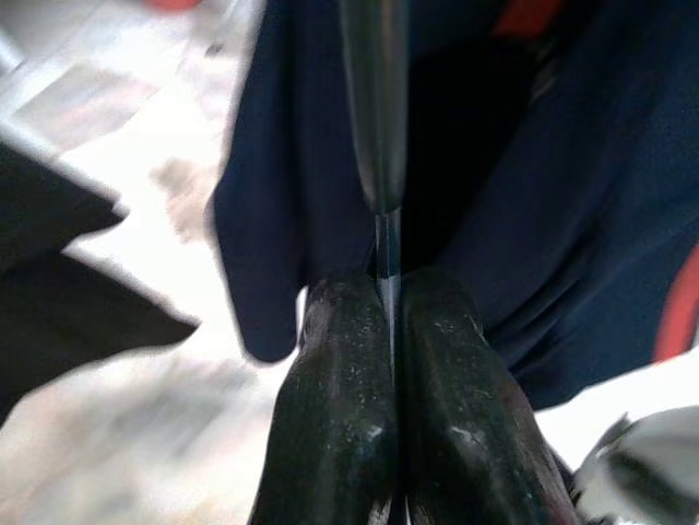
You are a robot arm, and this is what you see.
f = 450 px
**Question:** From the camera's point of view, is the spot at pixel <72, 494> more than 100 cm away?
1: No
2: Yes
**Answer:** 1

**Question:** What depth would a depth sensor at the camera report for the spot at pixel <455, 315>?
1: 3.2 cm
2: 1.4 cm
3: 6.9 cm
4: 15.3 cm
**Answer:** 3

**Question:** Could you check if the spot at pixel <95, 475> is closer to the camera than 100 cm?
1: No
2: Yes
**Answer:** 2

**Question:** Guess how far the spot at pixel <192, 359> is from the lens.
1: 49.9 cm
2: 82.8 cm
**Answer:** 2

